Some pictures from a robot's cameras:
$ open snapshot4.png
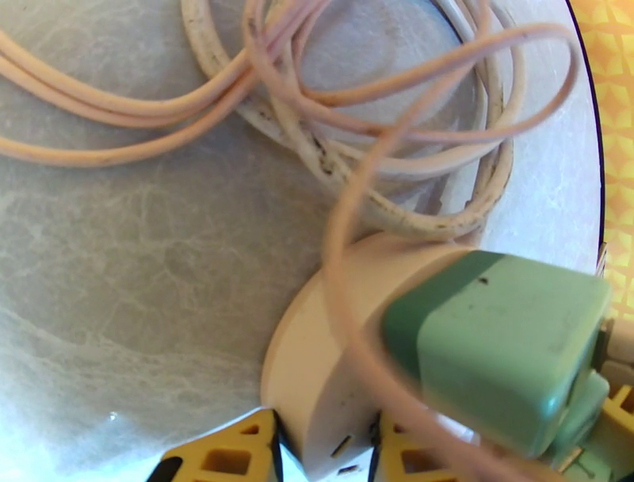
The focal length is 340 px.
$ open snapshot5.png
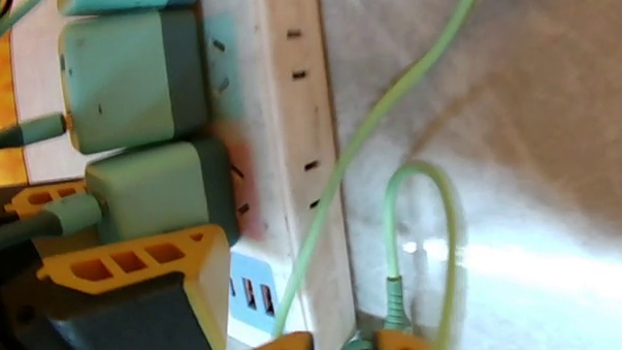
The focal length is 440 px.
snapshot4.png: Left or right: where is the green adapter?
Right.
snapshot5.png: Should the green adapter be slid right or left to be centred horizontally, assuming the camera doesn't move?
Right.
